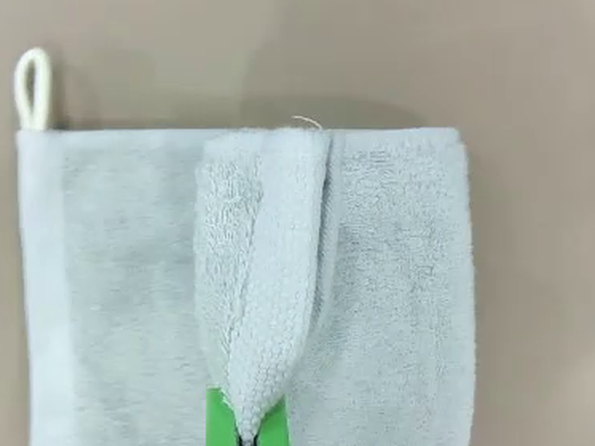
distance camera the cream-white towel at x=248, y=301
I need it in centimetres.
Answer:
About 14.5 centimetres
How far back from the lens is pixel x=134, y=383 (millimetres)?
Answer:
About 239 millimetres
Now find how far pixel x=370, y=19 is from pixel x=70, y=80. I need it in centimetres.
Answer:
About 13.1 centimetres
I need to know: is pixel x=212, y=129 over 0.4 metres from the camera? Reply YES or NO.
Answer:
NO
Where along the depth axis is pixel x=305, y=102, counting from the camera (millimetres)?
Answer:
About 236 millimetres
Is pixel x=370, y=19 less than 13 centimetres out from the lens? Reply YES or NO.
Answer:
NO
